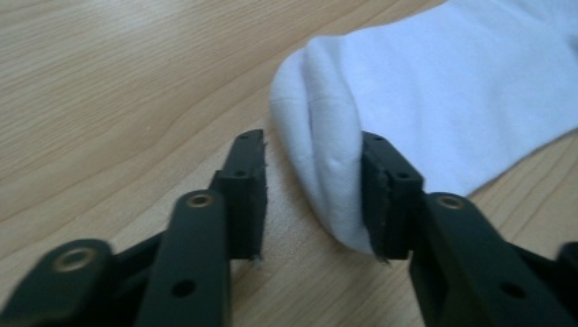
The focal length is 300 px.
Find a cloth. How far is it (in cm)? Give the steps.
Position in the image: (451, 79)
Edges: (396, 22), (489, 180)
Size in pixels = sqrt((489 - 396)**2 + (180 - 22)**2) = 183 px
Actual size ~ 8.7 cm
Distance = focal length * actual size / size in pixels = 300 * 8.7 / 183 = 14.3 cm
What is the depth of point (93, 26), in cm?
13.6
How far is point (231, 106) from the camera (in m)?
0.12
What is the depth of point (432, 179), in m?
0.11
